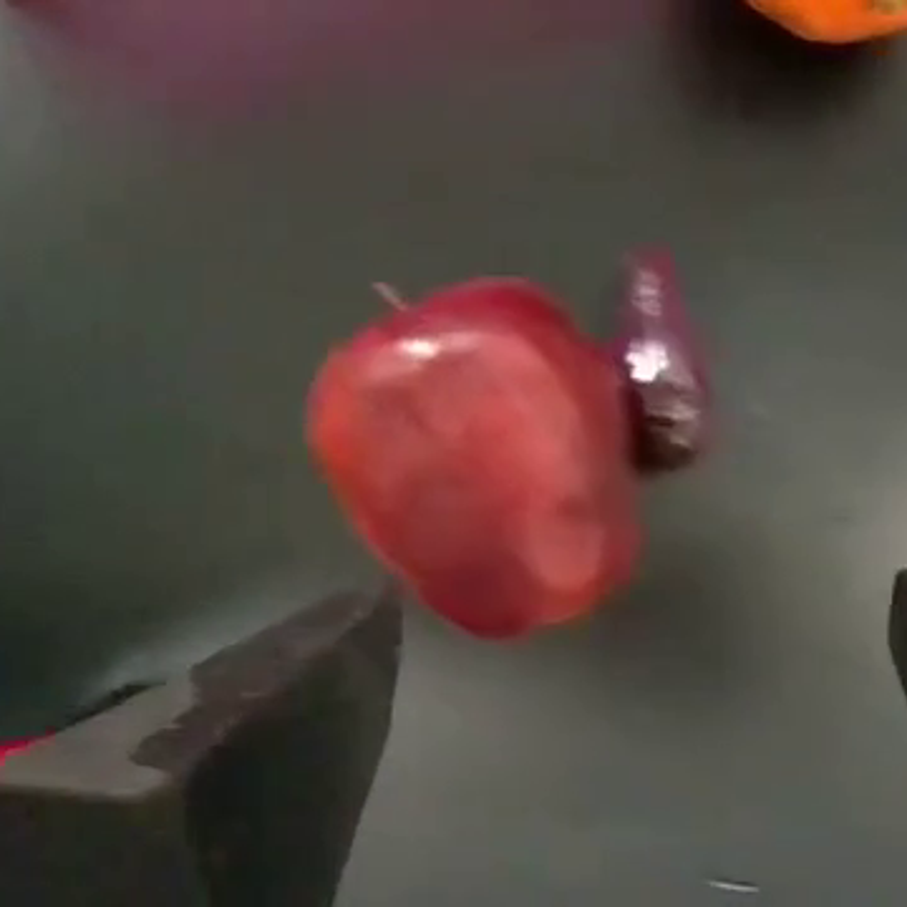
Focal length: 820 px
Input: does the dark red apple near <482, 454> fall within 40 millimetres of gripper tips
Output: no
